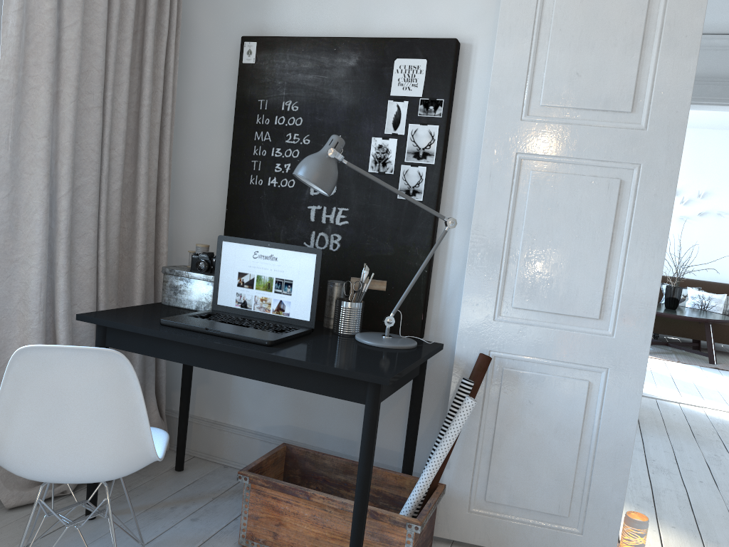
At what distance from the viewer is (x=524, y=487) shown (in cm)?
234

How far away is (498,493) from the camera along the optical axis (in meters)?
2.36

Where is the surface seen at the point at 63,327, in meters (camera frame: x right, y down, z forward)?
(-1.11, 0.16, 2.32)

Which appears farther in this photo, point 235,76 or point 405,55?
point 235,76

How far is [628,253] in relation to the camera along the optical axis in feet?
7.19

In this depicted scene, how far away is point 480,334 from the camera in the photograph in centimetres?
232

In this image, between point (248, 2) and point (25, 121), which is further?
point (248, 2)

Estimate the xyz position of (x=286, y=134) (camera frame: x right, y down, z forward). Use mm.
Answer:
(-329, -633, 2662)

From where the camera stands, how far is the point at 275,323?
2325mm

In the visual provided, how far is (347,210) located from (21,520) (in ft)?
5.45

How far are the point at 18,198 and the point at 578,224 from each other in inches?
76.6

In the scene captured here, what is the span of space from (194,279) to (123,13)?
1.09m

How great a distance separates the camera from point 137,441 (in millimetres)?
1688

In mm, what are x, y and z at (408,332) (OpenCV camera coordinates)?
(175, 189, 2528)

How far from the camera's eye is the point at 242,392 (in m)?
2.89

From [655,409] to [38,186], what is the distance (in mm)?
4389

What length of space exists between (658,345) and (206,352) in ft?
21.7

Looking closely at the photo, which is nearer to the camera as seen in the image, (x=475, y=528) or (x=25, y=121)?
(x=25, y=121)

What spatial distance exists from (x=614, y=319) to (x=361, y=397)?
97 centimetres

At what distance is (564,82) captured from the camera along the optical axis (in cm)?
218

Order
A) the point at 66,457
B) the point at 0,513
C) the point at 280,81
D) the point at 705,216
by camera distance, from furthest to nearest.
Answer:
the point at 705,216
the point at 280,81
the point at 0,513
the point at 66,457

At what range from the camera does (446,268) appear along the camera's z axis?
2.52 metres

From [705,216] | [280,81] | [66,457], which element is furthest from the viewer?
[705,216]
